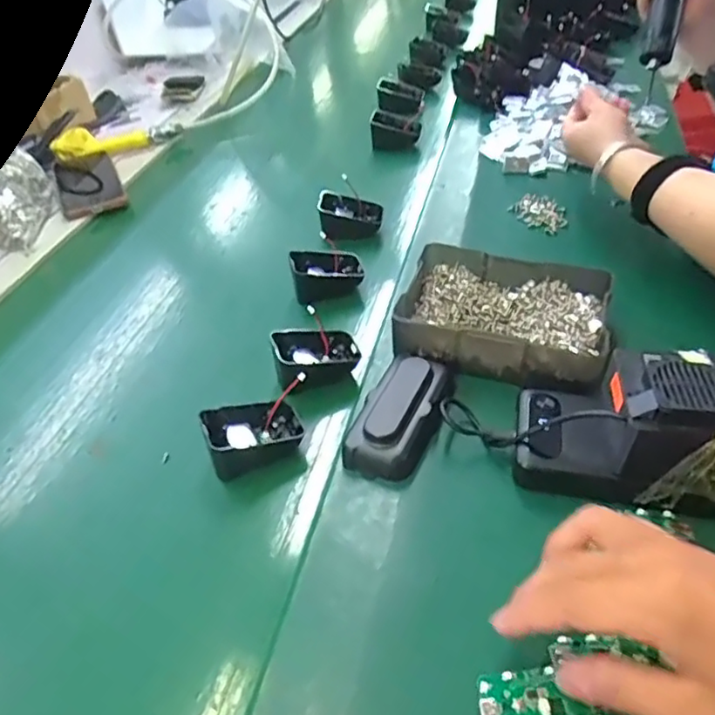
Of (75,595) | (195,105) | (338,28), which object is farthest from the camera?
(338,28)

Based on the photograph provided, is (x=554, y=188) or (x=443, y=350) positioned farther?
(x=554, y=188)

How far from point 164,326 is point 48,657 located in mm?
362

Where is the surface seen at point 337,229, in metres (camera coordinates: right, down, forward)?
(-0.021, -0.137, 0.655)

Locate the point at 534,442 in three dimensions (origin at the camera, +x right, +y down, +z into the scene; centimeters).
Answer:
(11.6, 5.6, 40.1)

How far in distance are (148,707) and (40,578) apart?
18.4 cm

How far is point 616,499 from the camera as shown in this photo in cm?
38.8

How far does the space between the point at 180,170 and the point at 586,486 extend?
2.540 ft

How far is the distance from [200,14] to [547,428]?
1099 mm

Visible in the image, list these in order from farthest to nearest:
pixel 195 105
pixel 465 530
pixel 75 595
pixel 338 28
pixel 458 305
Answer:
pixel 338 28 > pixel 195 105 > pixel 75 595 > pixel 458 305 > pixel 465 530

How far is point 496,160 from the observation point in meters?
0.76

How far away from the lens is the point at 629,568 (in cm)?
26.5

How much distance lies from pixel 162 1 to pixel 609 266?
44.56 inches

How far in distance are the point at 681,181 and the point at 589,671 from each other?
0.41 meters

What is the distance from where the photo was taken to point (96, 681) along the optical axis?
633 millimetres

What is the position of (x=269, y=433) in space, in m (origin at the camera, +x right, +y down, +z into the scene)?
(-0.064, 0.056, 0.448)

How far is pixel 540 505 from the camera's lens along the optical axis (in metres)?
0.40

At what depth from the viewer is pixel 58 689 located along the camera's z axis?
2.001 ft

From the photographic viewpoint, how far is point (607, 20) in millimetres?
1093

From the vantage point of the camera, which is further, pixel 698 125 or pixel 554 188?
pixel 698 125

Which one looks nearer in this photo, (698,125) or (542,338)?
(542,338)

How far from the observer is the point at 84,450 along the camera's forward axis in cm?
47.2

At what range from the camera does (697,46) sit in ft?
2.46
